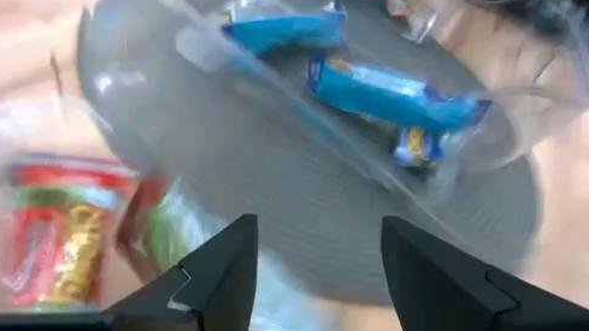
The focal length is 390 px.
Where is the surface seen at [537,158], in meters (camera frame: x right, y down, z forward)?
(0.152, -0.005, 0.246)

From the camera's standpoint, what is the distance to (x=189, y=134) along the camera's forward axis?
181 millimetres

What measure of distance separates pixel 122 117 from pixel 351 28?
0.563ft

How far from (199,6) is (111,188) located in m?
0.140

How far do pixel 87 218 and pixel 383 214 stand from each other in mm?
128

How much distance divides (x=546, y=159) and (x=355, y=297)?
0.561 ft

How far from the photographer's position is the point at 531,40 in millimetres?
343

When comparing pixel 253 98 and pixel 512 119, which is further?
pixel 512 119

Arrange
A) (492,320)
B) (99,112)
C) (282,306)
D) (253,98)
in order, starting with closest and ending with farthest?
(492,320)
(282,306)
(99,112)
(253,98)

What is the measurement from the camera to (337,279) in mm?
162

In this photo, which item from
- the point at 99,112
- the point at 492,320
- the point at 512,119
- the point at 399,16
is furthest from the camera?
the point at 399,16

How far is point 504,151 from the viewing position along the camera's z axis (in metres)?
0.241

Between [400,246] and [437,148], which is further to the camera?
[437,148]

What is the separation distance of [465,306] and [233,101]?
6.19 inches

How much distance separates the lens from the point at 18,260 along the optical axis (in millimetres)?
129

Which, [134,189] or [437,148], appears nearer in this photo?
[134,189]

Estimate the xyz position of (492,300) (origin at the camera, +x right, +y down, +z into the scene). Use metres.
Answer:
(0.031, 0.021, 0.062)

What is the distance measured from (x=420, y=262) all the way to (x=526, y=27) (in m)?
0.362

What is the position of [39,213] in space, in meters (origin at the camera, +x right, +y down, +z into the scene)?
(-0.092, 0.017, 0.137)

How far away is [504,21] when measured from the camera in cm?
34.9

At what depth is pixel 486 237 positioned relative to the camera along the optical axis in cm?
19.6

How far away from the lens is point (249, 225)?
97mm

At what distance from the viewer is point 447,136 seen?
0.232 metres
